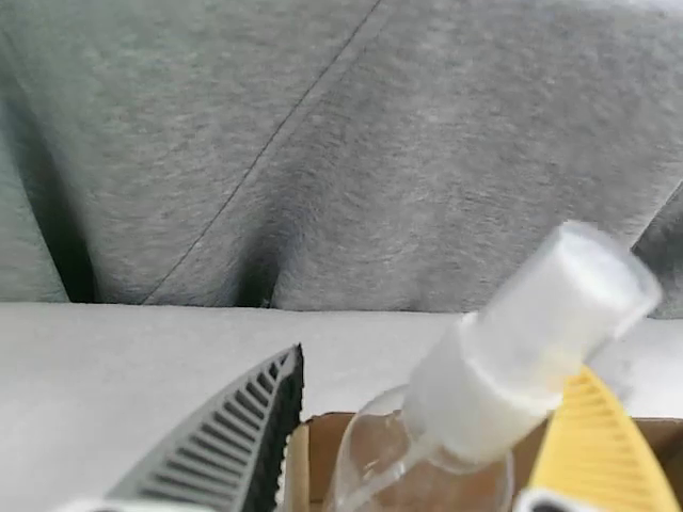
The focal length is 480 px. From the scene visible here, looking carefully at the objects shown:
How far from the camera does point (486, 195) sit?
23.9 centimetres

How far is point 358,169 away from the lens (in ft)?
0.72

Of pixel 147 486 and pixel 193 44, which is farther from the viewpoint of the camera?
pixel 193 44

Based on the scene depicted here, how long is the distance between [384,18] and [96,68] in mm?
109

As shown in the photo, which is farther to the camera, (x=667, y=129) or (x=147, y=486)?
(x=667, y=129)

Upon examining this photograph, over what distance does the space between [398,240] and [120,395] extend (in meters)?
0.15

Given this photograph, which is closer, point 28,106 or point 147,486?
point 147,486

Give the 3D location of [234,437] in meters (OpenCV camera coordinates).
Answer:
(-0.020, 0.033, 0.088)

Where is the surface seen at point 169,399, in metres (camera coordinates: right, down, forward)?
(-0.082, 0.068, 0.228)

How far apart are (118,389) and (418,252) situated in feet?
0.54

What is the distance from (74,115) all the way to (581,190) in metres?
0.23

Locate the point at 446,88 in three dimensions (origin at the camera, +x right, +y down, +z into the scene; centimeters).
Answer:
(4.1, -6.7, 19.3)

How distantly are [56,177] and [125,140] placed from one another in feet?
0.16

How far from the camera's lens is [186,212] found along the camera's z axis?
228 mm

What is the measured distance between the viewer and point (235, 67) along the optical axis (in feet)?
0.60

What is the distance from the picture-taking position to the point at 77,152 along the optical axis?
20.9 cm

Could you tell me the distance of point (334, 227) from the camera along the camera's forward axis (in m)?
0.24

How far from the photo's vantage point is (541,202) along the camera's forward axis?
0.24 metres

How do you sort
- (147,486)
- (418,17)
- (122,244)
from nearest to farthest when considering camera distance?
(147,486) < (418,17) < (122,244)

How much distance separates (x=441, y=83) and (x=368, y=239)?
8.6 centimetres

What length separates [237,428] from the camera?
9.1cm

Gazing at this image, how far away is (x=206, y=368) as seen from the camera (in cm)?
24.1

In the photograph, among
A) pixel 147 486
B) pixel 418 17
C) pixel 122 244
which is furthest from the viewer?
pixel 122 244
